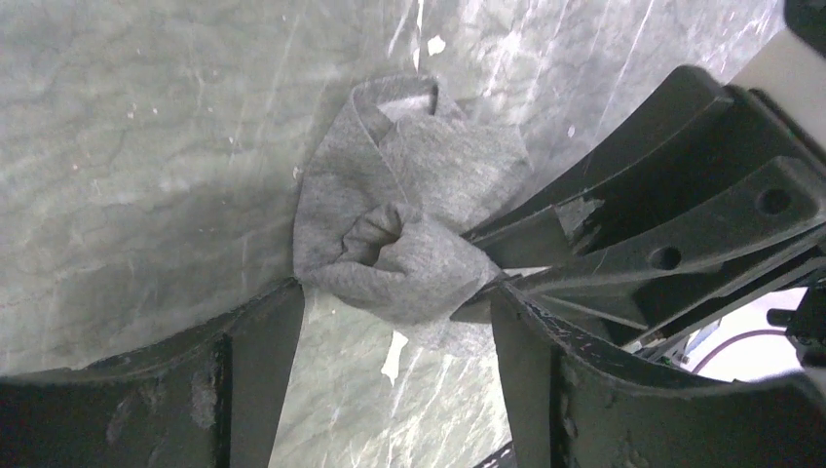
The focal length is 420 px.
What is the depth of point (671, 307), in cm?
16.1
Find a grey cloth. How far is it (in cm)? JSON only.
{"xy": [414, 173], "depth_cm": 16.5}
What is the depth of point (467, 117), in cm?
17.8
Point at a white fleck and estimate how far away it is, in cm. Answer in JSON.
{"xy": [437, 44], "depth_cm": 16.1}
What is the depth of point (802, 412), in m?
0.035
